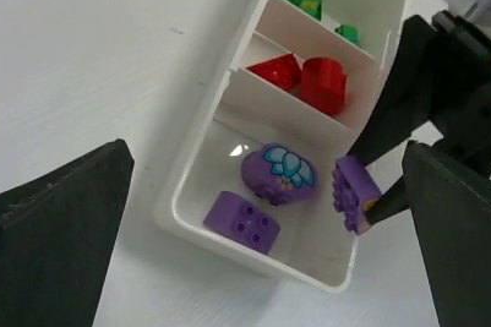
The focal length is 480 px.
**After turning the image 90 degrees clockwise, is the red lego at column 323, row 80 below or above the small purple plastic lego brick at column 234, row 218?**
Below.

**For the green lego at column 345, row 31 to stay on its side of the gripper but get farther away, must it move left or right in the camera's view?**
Right.

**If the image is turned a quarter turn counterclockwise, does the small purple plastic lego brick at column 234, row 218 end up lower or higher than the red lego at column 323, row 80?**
Lower.

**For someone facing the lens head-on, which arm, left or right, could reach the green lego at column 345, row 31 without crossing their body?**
Left.

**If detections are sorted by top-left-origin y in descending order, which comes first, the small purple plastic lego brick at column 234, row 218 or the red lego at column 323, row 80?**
The small purple plastic lego brick.

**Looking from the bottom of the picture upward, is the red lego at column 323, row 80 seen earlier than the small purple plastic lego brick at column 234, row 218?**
No.

